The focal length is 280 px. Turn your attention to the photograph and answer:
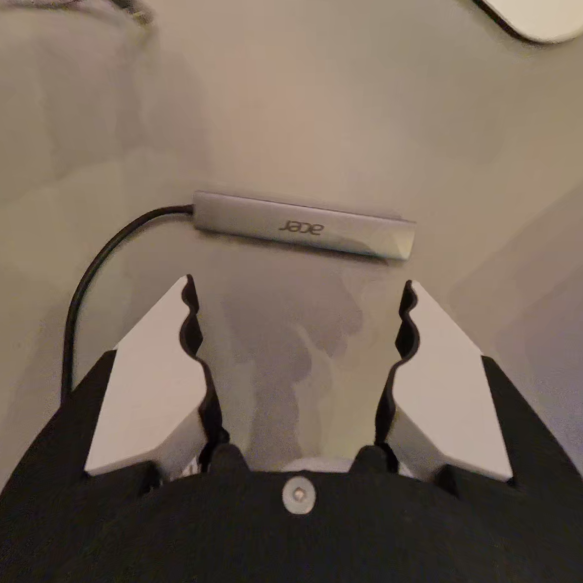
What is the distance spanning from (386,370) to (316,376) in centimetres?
4.0

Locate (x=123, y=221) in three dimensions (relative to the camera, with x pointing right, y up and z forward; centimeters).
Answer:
(-9.9, 4.1, 17.0)

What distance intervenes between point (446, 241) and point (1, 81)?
0.281 metres

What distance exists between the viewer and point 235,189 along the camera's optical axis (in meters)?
0.167

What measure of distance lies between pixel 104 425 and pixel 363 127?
18.2 centimetres

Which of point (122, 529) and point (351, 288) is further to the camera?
point (351, 288)

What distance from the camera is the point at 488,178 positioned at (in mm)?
158

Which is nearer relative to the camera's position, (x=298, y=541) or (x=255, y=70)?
(x=298, y=541)

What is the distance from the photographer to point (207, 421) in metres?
0.070

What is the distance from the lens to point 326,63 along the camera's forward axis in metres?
0.168

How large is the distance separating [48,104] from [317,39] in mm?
165

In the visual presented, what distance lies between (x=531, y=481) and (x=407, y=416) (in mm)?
25

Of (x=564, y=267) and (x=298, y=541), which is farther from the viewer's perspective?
(x=564, y=267)

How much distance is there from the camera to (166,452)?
60 millimetres

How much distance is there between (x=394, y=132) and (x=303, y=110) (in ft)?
0.177

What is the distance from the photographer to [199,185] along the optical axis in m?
0.169

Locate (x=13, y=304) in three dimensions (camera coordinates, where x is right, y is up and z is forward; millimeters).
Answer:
(-165, -9, 171)

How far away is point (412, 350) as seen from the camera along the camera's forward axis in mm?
86

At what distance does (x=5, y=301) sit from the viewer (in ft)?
0.562

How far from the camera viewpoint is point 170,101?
0.568 feet

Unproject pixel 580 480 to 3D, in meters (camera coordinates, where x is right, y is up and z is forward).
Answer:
(0.058, -0.038, 0.052)
